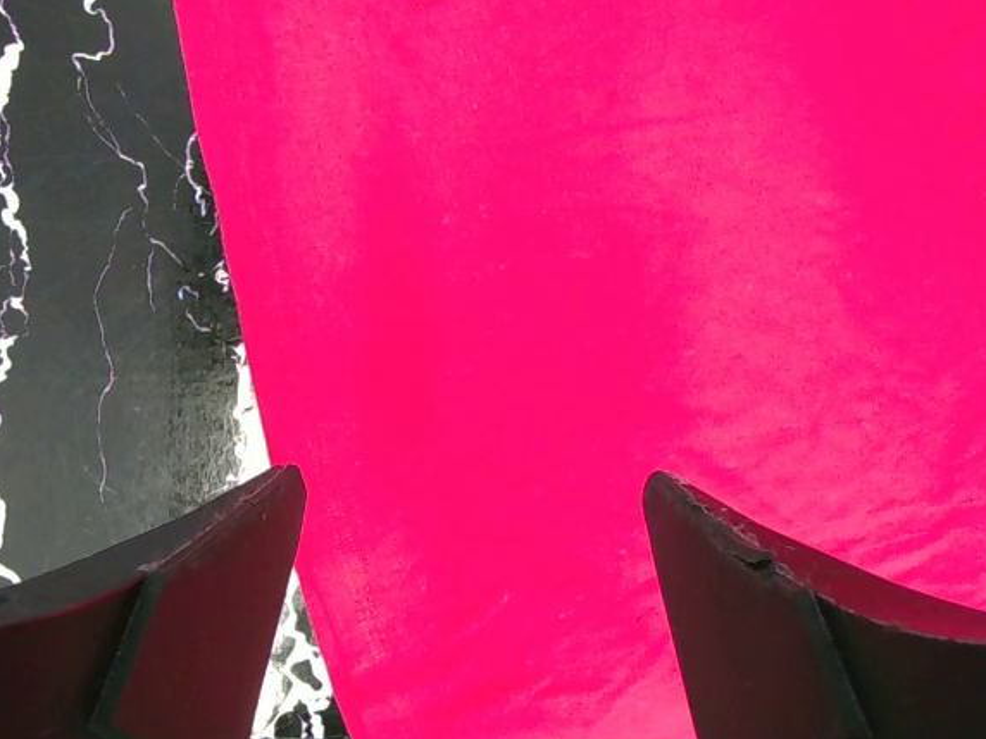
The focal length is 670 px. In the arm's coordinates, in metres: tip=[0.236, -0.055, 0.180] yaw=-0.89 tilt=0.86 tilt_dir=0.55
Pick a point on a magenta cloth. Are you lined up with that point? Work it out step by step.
Magenta cloth: at (569, 240)
Spot straight below the gripper: (425, 439)
Offset right in the picture ≈ 0.069 m
Offset up in the picture ≈ 0.096 m
Picture right, in the arm's axes = (cos(yaw), sin(yaw)) = (cos(-0.89), sin(-0.89)) = (0.629, -0.777)
Picture up, in the arm's axes = (-sin(yaw), cos(yaw)) = (0.777, 0.629)
Move = offset right × picture right + offset up × picture up = 0.069 × (0.629, -0.777) + 0.096 × (0.777, 0.629) = (0.118, 0.007) m
New position = tip + move = (0.236, -0.055) + (0.118, 0.007) = (0.354, -0.048) m
Length of the move = √(0.118² + 0.007²) = 0.118 m
Lined up (within 0.02 m)? 0.118 ≥ 0.02, so no
